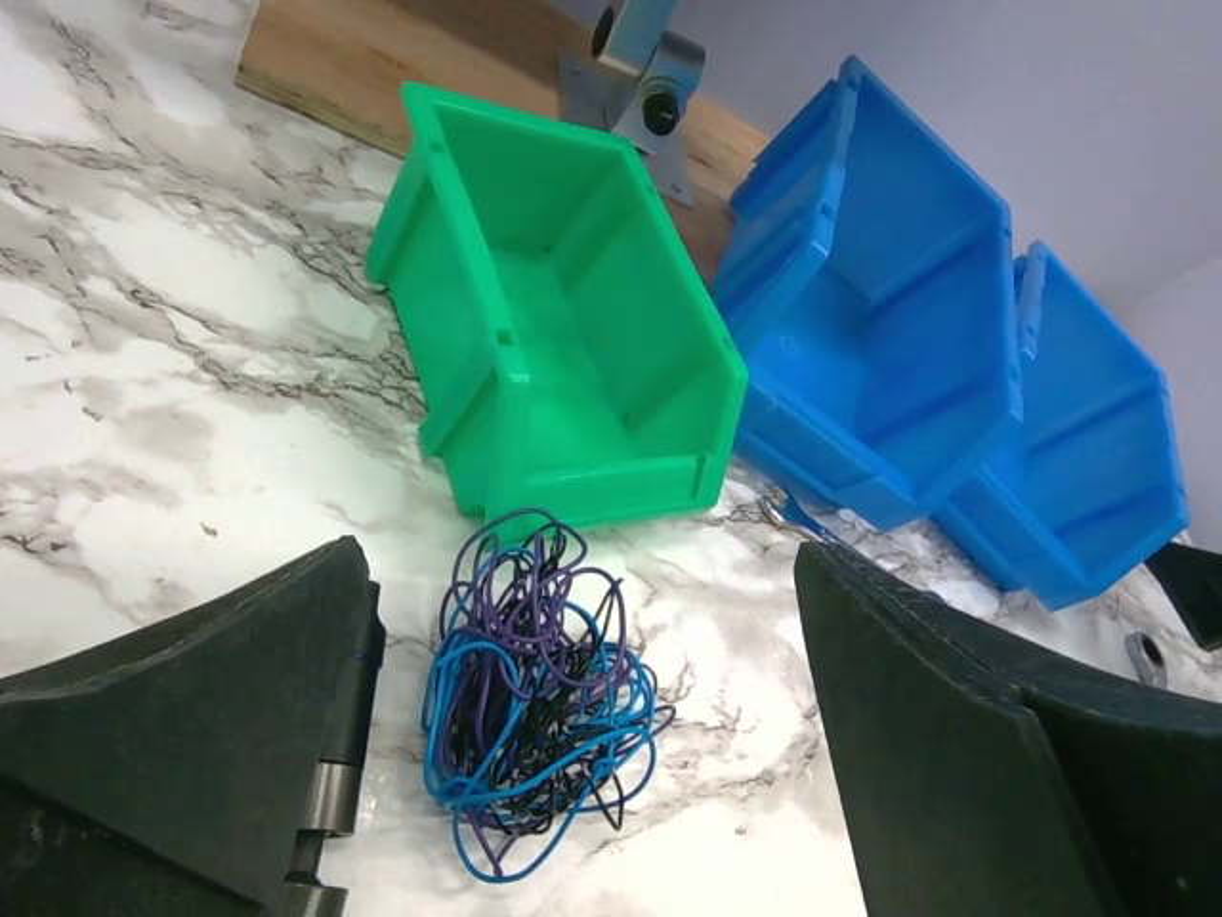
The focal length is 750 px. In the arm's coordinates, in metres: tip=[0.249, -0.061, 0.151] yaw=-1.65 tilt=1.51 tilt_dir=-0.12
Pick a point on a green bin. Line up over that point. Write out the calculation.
Green bin: pixel (583, 373)
Going straight down, the gripper lands at: (370, 735)
Gap right in the picture ≈ 0.070 m
Gap up in the picture ≈ 0.190 m
Picture right, in the arm's axes = (cos(yaw), sin(yaw)) = (cos(-1.65), sin(-1.65)) = (-0.079, -0.997)
Picture up, in the arm's axes = (-sin(yaw), cos(yaw)) = (0.997, -0.079)
Move = gap right × picture right + gap up × picture up = 0.070 × (-0.079, -0.997) + 0.190 × (0.997, -0.079) = (0.184, -0.085) m
Goal = tip + move = (0.249, -0.061) + (0.184, -0.085) = (0.433, -0.146) m
Length of the move = √(0.184² + (-0.085)²) = 0.203 m
Lined up before moving (within 0.02 m)? 0.203 ≥ 0.02, so no
